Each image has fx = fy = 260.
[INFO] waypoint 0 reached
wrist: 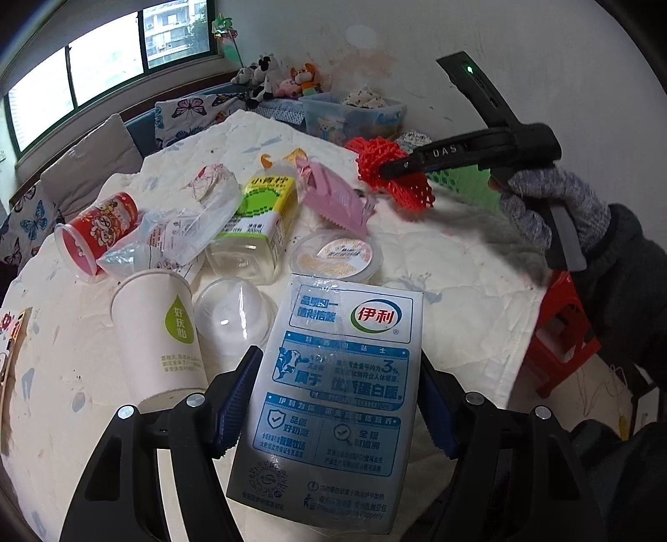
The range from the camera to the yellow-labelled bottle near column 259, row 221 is 0.197 m.
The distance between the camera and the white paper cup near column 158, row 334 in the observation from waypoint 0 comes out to 0.124 m.
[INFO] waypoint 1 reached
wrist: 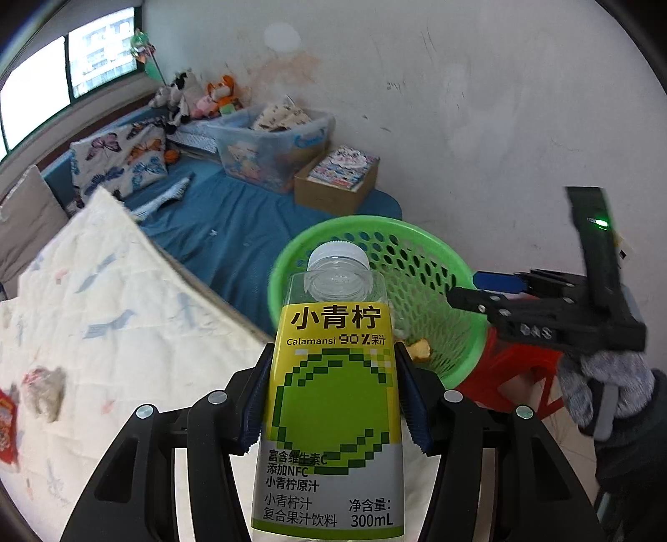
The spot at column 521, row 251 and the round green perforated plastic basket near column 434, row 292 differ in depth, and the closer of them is the round green perforated plastic basket near column 434, row 292.
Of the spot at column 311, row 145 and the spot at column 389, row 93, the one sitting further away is the spot at column 311, row 145.
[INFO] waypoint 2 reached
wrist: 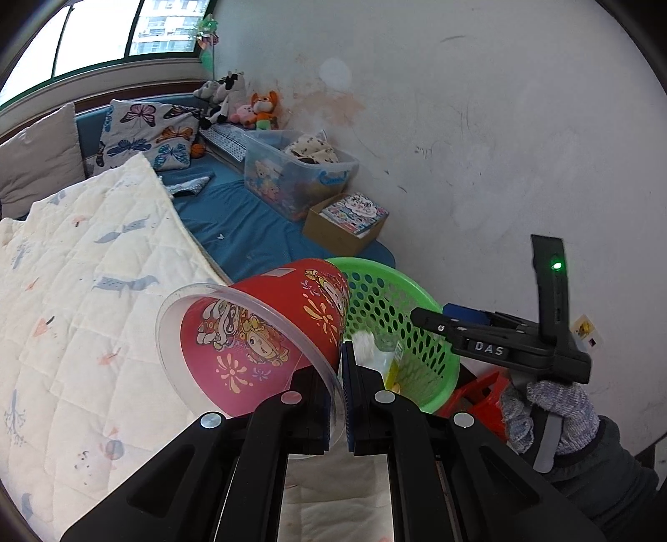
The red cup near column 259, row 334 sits 0.135 m from the camera.
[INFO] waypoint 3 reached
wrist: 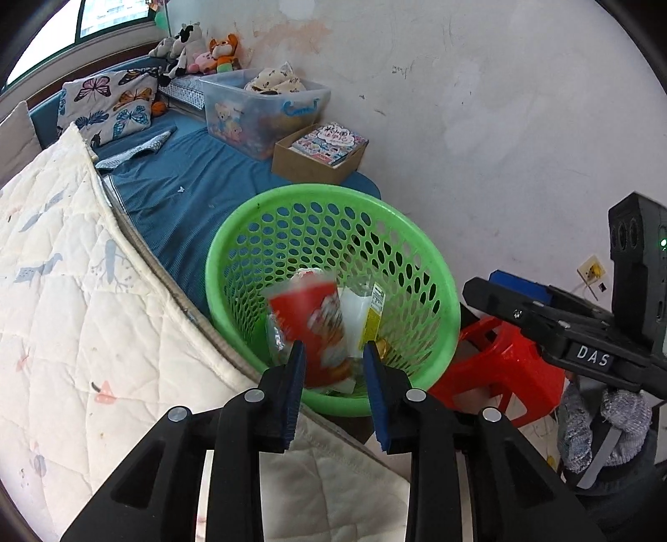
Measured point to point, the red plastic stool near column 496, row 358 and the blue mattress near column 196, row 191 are 0.930 m apart.
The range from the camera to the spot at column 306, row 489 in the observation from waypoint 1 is 0.063 m.
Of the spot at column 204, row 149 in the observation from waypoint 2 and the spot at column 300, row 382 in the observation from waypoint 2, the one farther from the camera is the spot at column 204, row 149 in the observation from waypoint 2.
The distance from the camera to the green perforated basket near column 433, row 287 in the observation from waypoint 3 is 0.304 m.
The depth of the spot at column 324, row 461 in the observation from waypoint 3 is 0.126 m.
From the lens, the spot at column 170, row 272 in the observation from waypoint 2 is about 0.252 m away.
